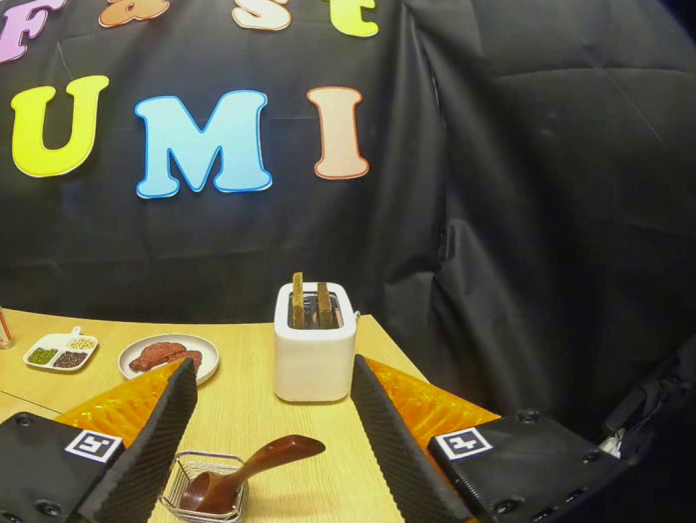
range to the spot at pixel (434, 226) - 101 centimetres
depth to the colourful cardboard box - Not in this picture
